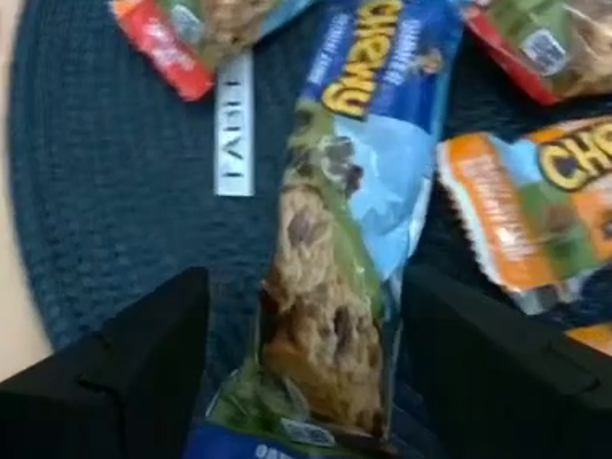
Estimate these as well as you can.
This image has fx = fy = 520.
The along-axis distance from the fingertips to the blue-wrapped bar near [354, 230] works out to 0.6 cm.
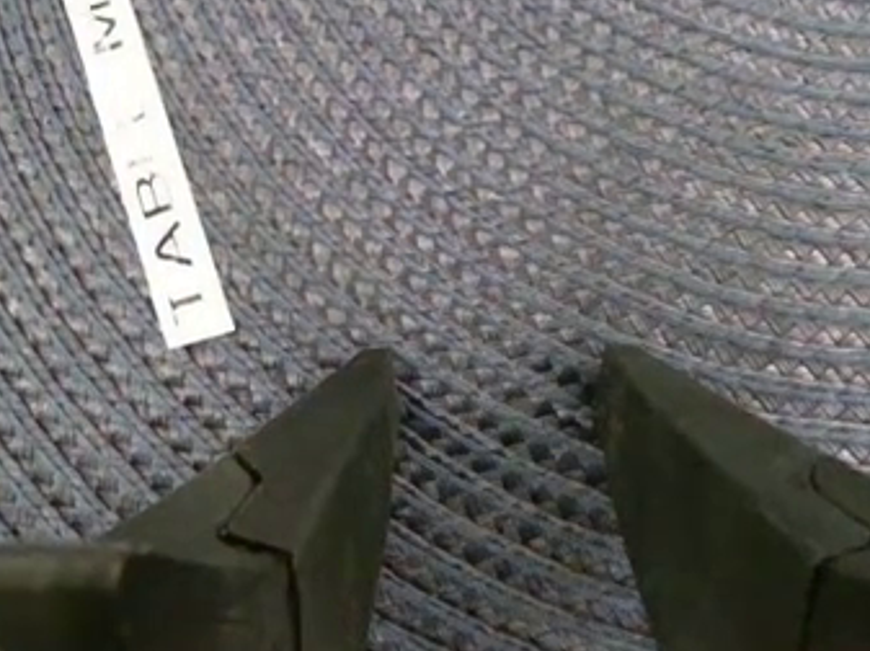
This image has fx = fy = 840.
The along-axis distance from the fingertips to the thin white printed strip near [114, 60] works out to 2.1 cm.
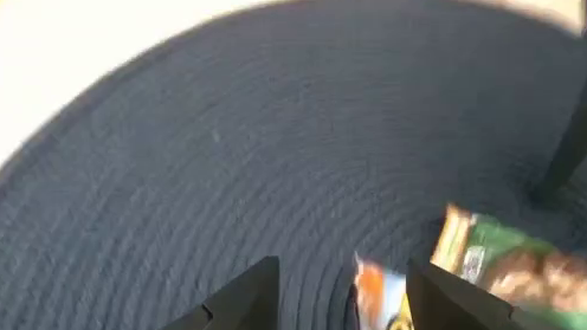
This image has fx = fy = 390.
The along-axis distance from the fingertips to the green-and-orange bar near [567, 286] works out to 1.8 cm.
